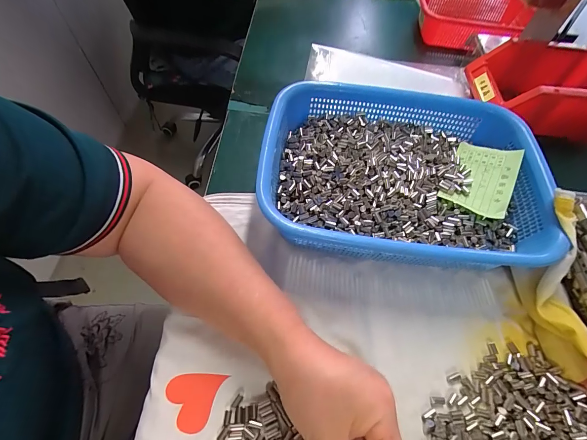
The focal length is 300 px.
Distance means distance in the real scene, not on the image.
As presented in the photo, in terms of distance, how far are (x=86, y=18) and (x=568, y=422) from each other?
4.565ft

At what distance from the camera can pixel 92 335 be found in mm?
394

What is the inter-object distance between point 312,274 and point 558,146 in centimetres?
40.5

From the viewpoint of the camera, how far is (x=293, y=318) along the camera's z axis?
227mm

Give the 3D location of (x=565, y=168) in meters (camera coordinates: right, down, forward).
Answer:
(0.405, -0.076, 0.444)

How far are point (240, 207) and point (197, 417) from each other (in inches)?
7.73

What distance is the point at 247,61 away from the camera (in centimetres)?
47.3

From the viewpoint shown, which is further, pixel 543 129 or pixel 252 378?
pixel 543 129

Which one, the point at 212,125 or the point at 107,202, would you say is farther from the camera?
the point at 212,125

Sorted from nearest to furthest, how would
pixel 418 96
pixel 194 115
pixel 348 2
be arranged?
1. pixel 418 96
2. pixel 348 2
3. pixel 194 115

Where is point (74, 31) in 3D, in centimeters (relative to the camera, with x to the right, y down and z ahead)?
(-73.6, -63.3, 101.1)

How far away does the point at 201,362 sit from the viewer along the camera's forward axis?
0.859 feet

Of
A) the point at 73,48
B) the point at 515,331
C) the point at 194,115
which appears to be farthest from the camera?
the point at 194,115

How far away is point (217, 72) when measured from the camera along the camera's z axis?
872mm

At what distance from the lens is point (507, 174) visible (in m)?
0.317

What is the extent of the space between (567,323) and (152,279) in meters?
0.353

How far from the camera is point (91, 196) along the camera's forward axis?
0.223 meters

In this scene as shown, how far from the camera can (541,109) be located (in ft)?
1.227

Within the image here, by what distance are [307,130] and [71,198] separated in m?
0.244

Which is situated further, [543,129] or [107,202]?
[543,129]

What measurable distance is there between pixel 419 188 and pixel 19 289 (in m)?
0.352

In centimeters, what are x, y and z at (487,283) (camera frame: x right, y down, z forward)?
(20.0, 6.6, 30.9)

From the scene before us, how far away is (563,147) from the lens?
0.421m
